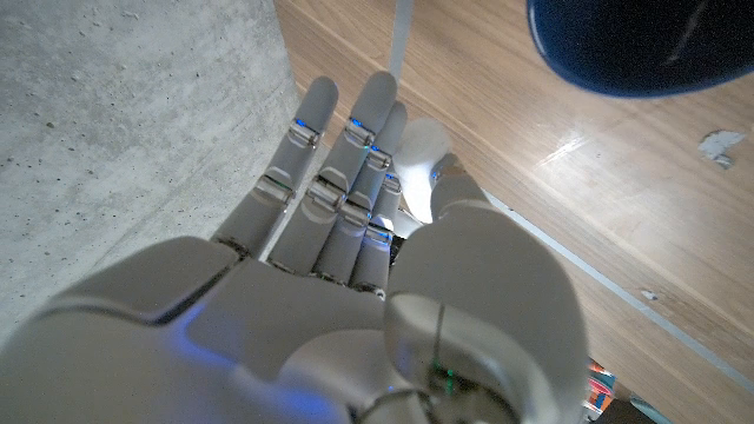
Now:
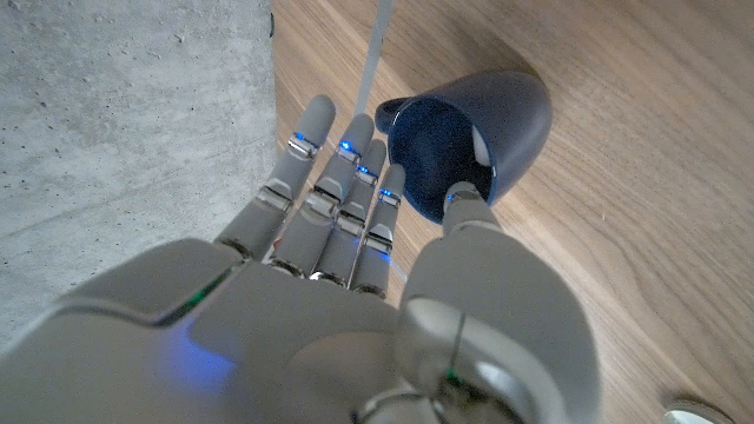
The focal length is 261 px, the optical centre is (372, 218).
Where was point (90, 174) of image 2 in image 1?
[132, 186]
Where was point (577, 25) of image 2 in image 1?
out of view
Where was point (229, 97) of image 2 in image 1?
[230, 44]
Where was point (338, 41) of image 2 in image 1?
out of view
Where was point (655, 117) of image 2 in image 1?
out of view
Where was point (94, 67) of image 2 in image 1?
[75, 58]
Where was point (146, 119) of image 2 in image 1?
[157, 105]
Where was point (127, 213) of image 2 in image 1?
[182, 212]
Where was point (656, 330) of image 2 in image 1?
out of view
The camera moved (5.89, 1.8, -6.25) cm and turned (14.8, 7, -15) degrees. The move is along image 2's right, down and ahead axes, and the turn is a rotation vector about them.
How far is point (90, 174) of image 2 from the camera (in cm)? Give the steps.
Same point in image 1: (132, 186)
Lens distortion: small
Corrected for the turn = (132, 186) rotated by (-14.8, -7, 15) degrees = (85, 182)
Shift in y = 182 - 174 = 8 px, too small to triangulate
Depth ≈ 42.0 cm
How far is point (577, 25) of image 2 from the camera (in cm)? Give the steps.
Same point in image 1: out of view, so can't triangulate
Depth ≈ 16.2 cm
